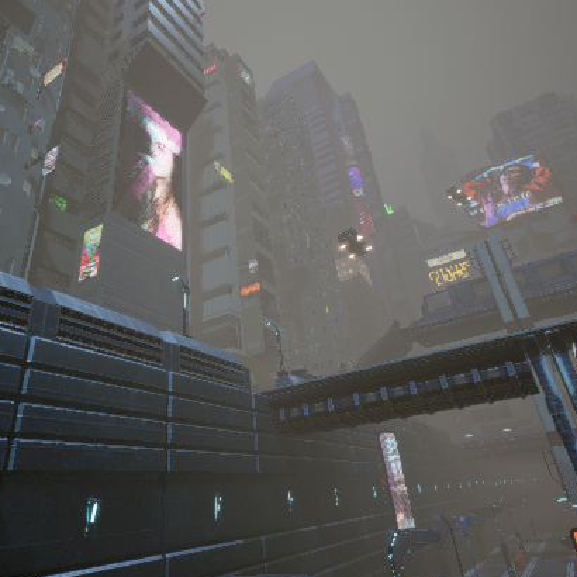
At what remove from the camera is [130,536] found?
48.6 feet

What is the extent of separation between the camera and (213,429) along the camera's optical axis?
19.5 metres

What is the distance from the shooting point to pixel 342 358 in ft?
261

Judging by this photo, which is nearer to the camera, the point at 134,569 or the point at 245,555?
the point at 134,569

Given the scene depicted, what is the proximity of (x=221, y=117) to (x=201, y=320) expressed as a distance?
37.0 m

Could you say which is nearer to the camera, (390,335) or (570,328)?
(570,328)

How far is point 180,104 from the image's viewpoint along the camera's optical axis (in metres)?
44.4

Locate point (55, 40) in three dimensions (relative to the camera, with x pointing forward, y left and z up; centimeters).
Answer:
(3457, 1974, 2101)

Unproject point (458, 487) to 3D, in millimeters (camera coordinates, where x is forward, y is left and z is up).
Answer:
(57461, -19519, -22795)

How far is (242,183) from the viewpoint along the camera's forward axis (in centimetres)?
7108

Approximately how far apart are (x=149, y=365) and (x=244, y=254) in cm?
4924

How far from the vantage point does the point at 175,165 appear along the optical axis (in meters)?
45.2

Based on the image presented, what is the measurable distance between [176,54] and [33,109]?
1824cm

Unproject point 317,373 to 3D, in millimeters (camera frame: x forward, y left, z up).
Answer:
(74200, -4219, -13010)

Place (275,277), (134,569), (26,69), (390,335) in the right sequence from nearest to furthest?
(134,569) < (26,69) < (390,335) < (275,277)

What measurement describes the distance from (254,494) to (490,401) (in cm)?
1114

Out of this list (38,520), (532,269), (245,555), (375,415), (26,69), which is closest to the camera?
(38,520)

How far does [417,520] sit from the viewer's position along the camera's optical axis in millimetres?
40379

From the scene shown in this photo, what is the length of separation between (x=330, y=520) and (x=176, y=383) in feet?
46.3

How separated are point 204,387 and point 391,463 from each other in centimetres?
2372

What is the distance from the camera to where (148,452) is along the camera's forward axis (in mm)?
16046

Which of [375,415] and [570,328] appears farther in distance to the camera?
[375,415]

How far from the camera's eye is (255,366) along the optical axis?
62210mm
